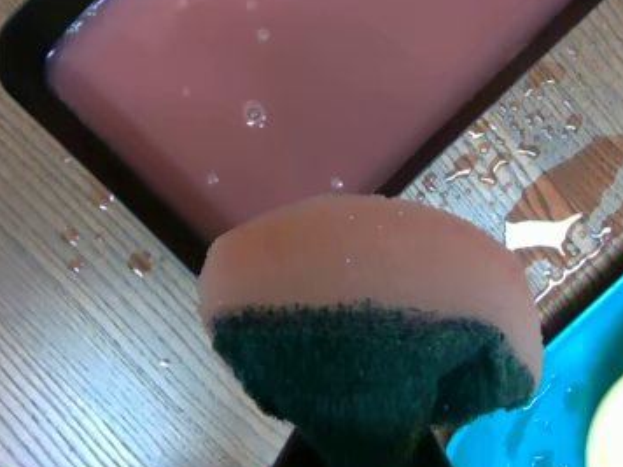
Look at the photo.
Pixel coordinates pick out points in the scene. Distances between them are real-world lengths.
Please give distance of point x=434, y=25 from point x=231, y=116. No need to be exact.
12 centimetres
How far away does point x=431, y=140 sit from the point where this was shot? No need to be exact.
30 centimetres
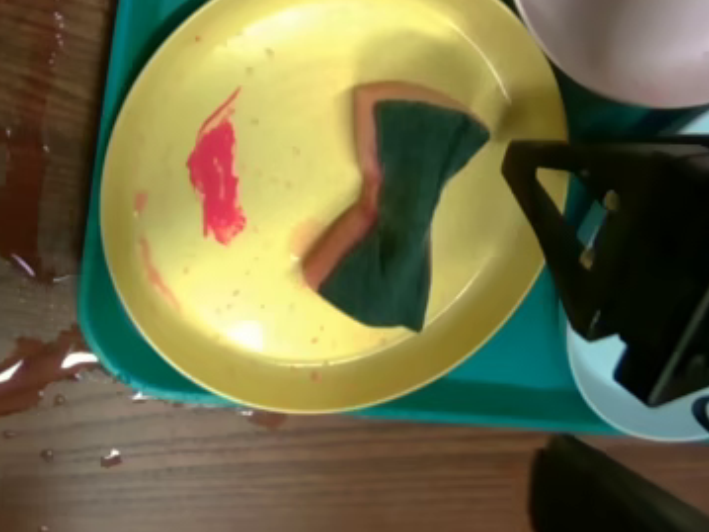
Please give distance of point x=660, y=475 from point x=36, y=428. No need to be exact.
35 centimetres
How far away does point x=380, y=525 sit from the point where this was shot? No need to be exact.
36 centimetres
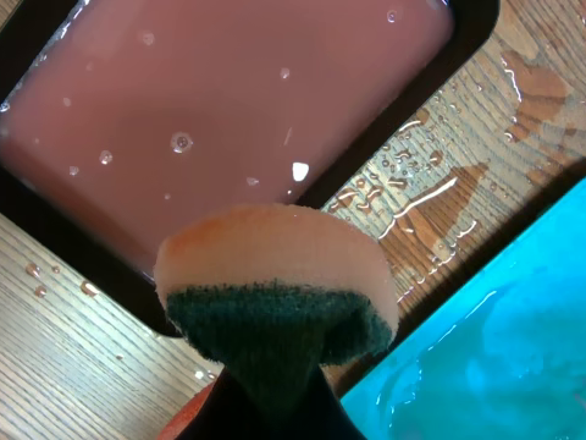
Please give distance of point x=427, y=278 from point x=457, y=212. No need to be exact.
5 centimetres
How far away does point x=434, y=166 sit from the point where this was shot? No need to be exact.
27 centimetres
